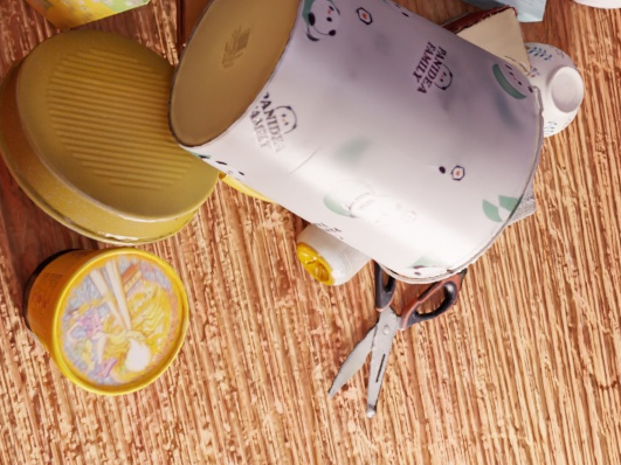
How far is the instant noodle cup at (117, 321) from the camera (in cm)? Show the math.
Edges: (25, 312), (190, 312)
Actual size ~ 14.0 cm
Size in pixels = 190 - 25 = 165 px
Focal length ~ 1070 px
Depth = focal length * actual size / size in pixels = 1070 * 14.0 / 165 = 90.8 cm
